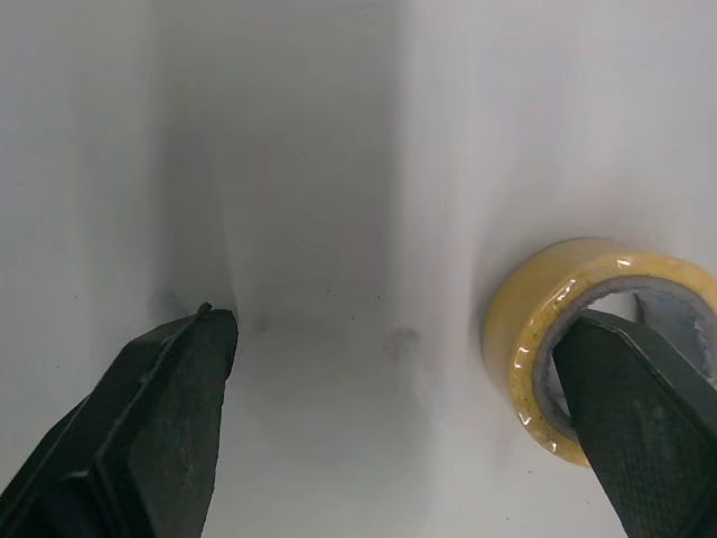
> Need depth of the roll at (527,349) from the camera. In cm, please. No need to be exact.
8
> Compute the depth of the spot at (350,417) in camera coordinates. In cm, please. No need to be exact.
10
> Report the depth value at the spot at (399,387). In cm, please. No need to be exact.
10
> Is the camera more than 7 cm away from the spot at (198,230)? Return a boolean.
true
> The roll at (527,349) from the spot at (399,387), distance? In cm, please. No need to be exact.
3
> From this vantage point, how far off is the spot at (455,475)? In cm, please. No need to be exact.
11
> distance from the spot at (375,128) to the spot at (103,66)? In cm, please. No need to be exact.
5
> What depth would a depth sensor at the camera report for the spot at (420,95)? In cm, please. No need to be exact.
9
